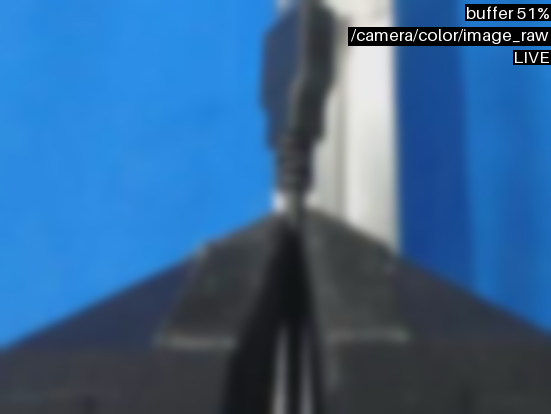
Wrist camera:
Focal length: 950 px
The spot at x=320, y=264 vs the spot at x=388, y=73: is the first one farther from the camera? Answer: no
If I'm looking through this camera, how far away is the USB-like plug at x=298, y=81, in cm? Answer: 14.8 centimetres
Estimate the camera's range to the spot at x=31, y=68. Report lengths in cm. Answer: 26.5 centimetres
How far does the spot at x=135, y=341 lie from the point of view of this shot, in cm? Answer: 9.8 centimetres
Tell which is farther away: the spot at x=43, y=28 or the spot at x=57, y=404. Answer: the spot at x=43, y=28
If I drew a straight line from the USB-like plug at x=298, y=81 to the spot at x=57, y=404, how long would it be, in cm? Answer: 7.7 centimetres
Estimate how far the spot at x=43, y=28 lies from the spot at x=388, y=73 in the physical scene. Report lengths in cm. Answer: 10.2 centimetres
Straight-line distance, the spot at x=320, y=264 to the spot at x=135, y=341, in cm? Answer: 3.1 centimetres
